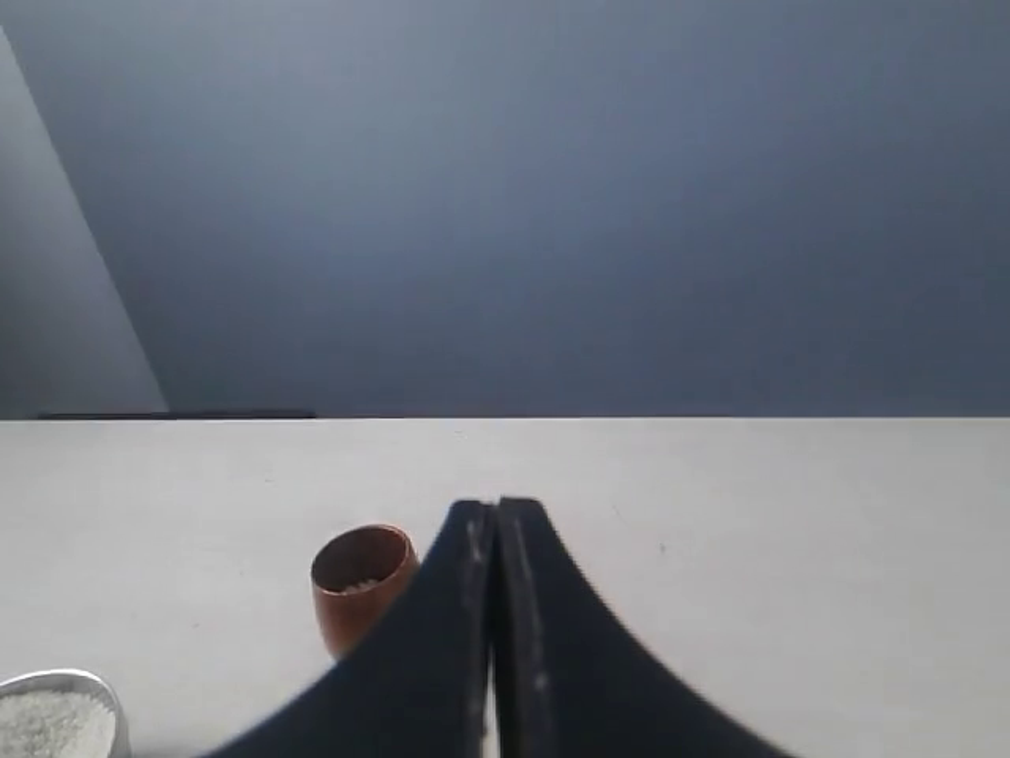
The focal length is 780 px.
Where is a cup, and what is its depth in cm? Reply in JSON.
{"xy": [363, 569], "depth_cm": 52.6}
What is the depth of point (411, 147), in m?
0.893
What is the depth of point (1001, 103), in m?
0.763
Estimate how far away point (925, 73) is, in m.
0.763
